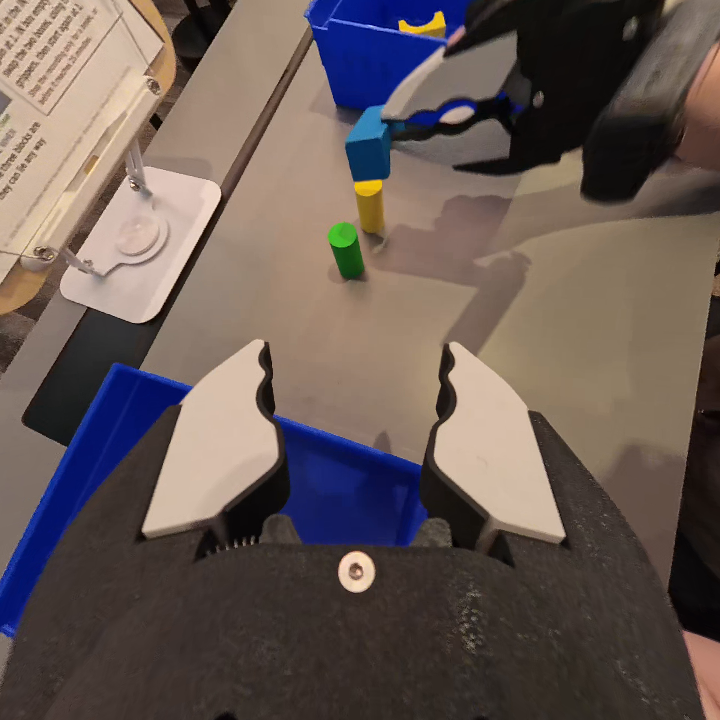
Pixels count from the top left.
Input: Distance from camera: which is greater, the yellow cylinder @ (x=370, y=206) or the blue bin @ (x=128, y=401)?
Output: The yellow cylinder.
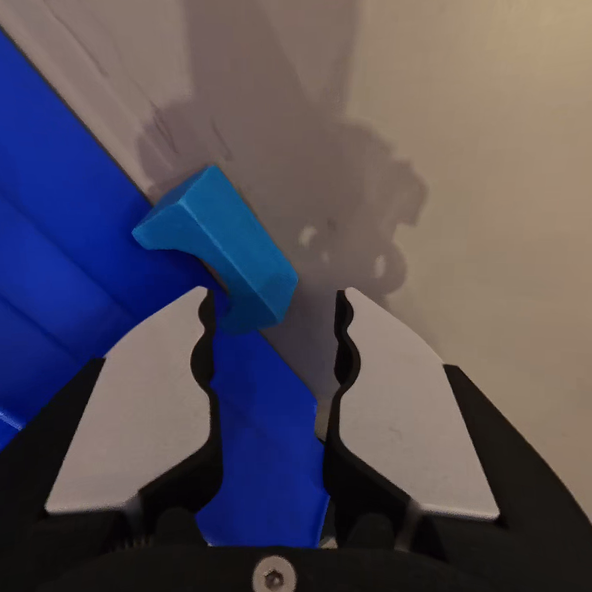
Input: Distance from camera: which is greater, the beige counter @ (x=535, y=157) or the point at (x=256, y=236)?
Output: The point at (x=256, y=236).
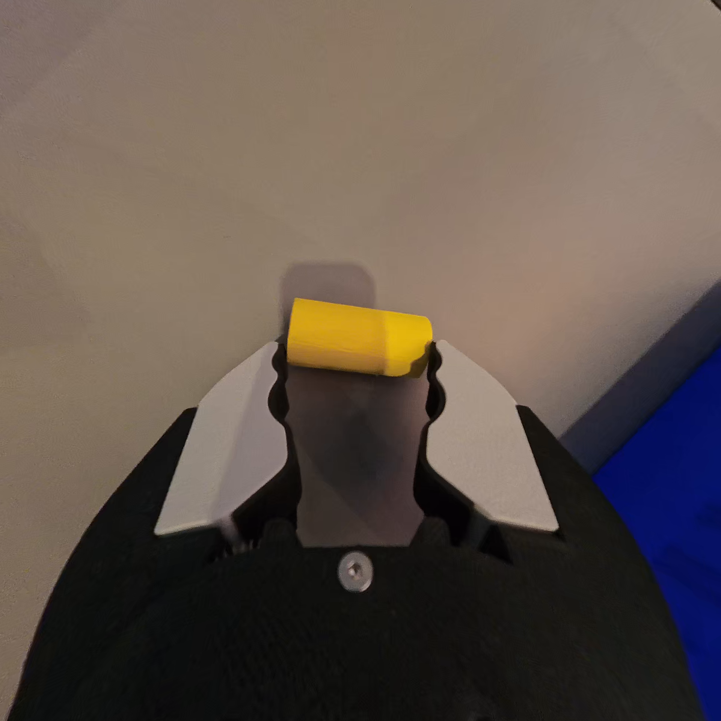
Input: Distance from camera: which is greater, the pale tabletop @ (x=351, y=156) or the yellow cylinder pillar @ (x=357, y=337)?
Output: The pale tabletop.
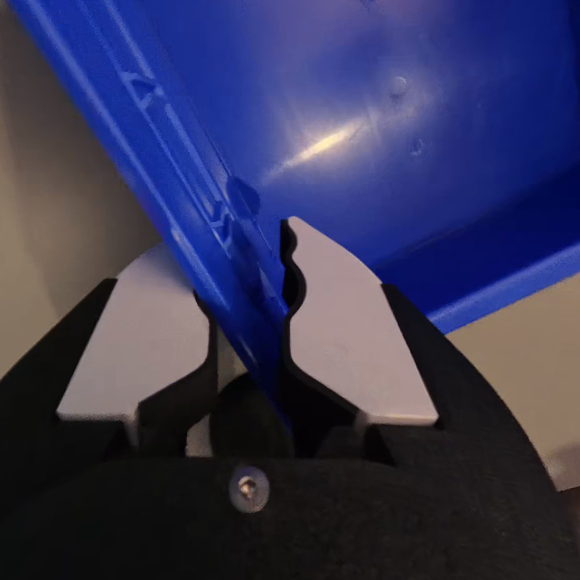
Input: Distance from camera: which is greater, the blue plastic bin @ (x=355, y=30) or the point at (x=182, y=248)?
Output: The blue plastic bin @ (x=355, y=30).
